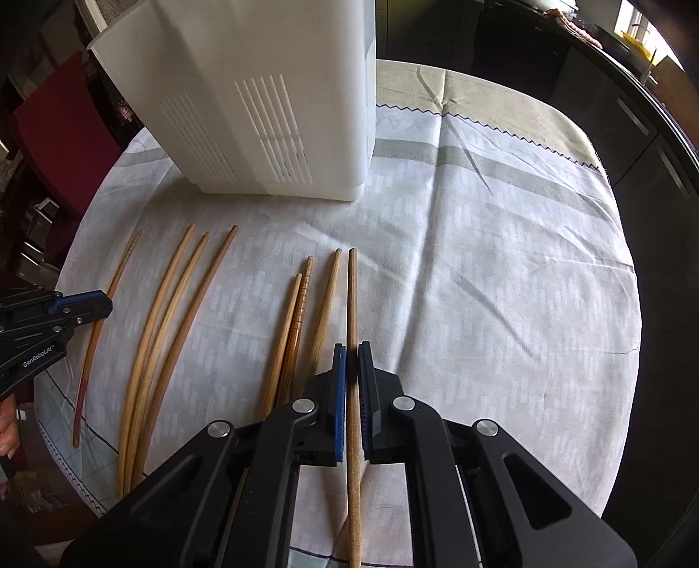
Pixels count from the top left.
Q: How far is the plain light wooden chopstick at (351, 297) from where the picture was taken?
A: ~5.8 inches
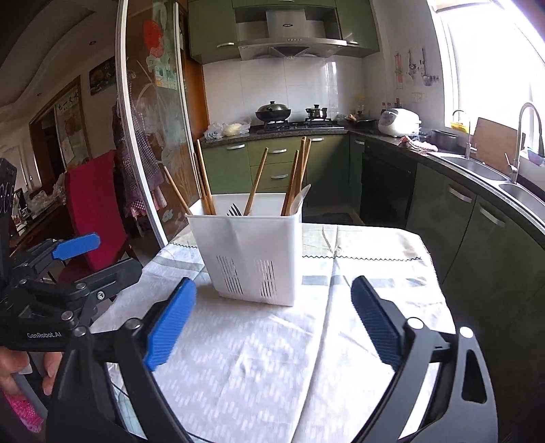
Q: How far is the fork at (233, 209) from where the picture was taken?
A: ~11.5 inches
